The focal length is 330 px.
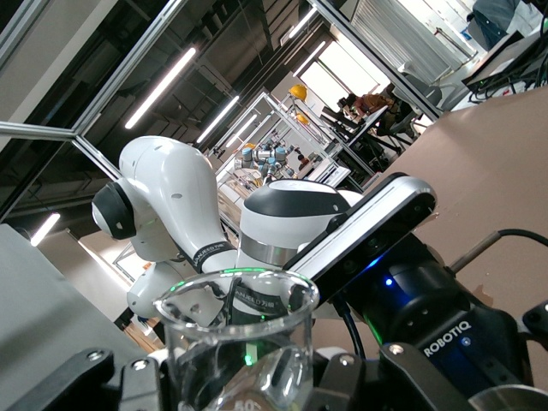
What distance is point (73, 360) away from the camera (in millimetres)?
97

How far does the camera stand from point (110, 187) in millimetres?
582

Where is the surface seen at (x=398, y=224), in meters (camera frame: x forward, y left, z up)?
(0.239, -0.089, -0.013)

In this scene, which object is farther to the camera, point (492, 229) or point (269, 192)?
point (492, 229)

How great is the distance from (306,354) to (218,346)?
1.18 inches

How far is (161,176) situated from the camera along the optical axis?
478mm

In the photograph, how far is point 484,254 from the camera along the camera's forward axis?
0.522 meters

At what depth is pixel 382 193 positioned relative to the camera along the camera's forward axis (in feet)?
0.830

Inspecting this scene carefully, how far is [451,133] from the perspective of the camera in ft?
3.633

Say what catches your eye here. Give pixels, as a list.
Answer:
- beaker (239, 338)

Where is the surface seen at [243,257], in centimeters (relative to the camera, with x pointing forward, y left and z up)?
(36.7, 3.5, -5.6)

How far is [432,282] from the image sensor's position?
0.242 meters

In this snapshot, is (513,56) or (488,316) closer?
(488,316)

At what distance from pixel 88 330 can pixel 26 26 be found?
1.257 m

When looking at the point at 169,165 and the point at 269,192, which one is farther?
the point at 169,165

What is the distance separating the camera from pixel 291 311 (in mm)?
132

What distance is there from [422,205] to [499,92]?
1094mm

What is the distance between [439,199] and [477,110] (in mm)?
482
